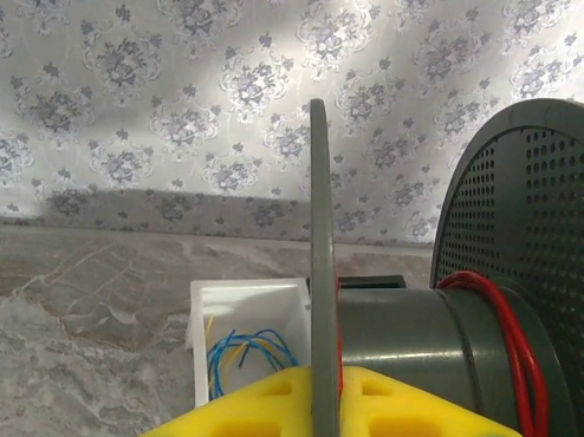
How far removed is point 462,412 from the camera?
2.72 inches

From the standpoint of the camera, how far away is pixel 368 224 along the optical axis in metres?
0.645

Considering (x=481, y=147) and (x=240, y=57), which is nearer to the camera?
(x=481, y=147)

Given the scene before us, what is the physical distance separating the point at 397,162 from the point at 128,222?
0.337 meters

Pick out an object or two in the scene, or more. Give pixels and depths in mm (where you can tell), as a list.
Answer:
- small blue-and-yellow wire coil [244, 349]
- thin grey flange [320, 228]: 72 mm
- worktop [60, 323]: 484 mm
- cables [518, 346]

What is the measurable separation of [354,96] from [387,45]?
0.061 metres

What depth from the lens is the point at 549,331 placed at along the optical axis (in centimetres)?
12.7

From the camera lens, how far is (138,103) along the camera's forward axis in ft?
1.452

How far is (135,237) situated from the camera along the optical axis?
0.571 meters

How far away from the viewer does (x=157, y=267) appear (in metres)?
0.552

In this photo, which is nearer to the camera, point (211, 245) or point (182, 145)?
point (182, 145)

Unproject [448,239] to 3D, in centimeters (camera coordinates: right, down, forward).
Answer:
(7.0, 0.9, 20.6)

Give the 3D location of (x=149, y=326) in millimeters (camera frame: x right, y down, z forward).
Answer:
(-153, 116, 506)

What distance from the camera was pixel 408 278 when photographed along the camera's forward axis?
2.103ft

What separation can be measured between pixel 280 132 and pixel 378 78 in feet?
0.379

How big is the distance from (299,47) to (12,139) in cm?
29.2

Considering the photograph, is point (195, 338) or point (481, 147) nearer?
point (481, 147)

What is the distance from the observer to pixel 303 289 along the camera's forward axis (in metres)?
0.492
